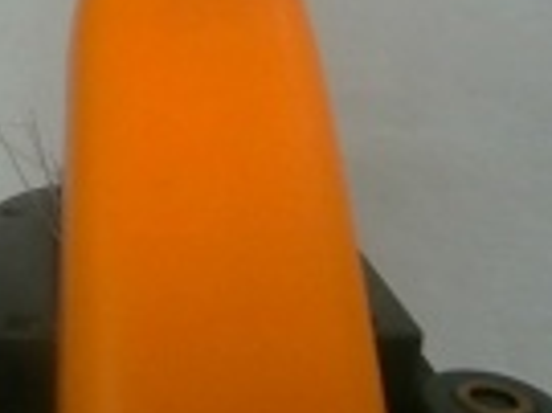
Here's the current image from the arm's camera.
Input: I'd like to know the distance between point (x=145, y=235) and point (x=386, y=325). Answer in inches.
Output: About 1.0 in.
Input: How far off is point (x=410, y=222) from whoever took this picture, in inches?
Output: Looks like 5.4 in.
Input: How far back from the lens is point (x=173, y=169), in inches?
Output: I'd say 3.1 in.
